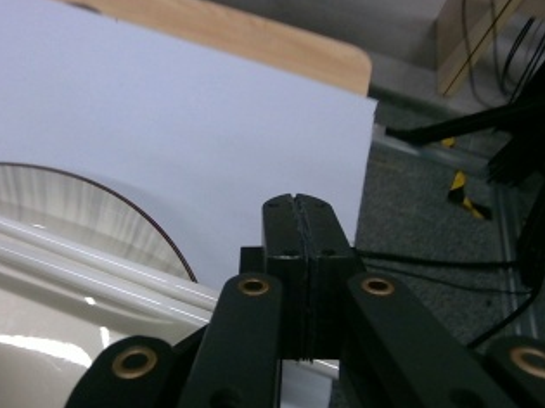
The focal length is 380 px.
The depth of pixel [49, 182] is 6.0 inches.
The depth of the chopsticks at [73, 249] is 5.0 inches.
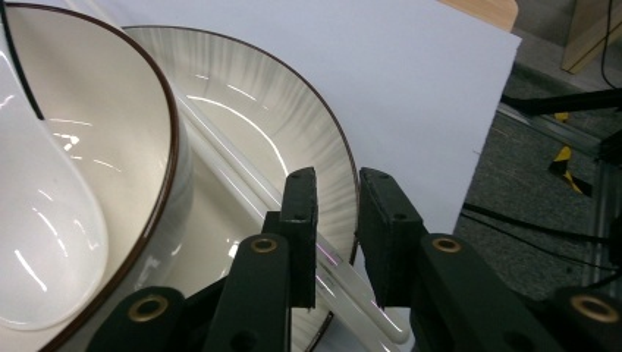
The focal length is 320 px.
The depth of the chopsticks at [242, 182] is 5.2 inches.
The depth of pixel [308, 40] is 8.3 inches.
